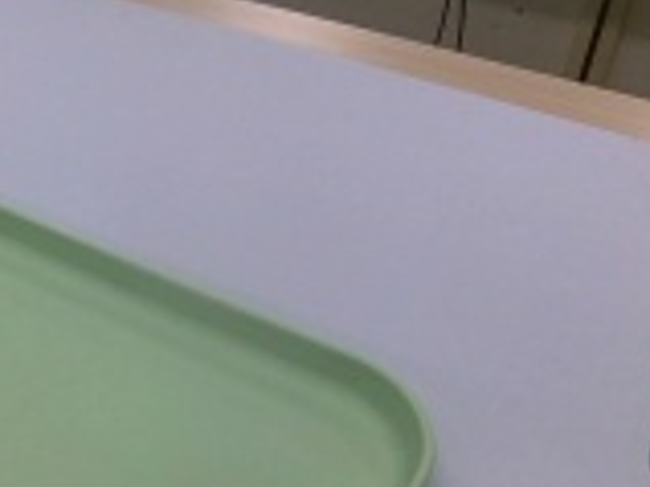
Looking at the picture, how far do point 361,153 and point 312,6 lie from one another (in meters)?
1.283

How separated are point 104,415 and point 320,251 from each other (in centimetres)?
11.3

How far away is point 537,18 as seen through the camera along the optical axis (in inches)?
58.68

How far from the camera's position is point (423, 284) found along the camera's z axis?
318 mm

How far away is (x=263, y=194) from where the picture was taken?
0.355m

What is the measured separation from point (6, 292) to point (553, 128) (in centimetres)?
26.5

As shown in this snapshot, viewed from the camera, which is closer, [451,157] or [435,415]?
[435,415]

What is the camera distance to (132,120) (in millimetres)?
395

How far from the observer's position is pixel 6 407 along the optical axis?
0.787ft

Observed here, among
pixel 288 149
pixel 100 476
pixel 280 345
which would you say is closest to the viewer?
pixel 100 476

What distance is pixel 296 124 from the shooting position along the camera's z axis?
40.7 centimetres

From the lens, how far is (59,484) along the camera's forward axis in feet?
0.726

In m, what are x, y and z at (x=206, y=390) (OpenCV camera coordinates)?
(-0.035, 0.043, 0.257)

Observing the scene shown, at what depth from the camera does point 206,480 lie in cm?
23.0

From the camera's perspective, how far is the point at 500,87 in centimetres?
52.4

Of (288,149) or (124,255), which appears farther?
(288,149)

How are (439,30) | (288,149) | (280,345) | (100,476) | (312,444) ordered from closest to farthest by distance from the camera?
(100,476)
(312,444)
(280,345)
(288,149)
(439,30)

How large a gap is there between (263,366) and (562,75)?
52.93 inches

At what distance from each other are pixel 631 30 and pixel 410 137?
1172 millimetres

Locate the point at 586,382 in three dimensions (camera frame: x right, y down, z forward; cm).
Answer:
(7.7, 4.2, 28.8)

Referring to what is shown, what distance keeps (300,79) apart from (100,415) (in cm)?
24.9

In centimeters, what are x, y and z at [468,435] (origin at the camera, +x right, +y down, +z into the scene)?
(3.9, 5.4, 26.2)

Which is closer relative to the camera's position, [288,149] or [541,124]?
[288,149]
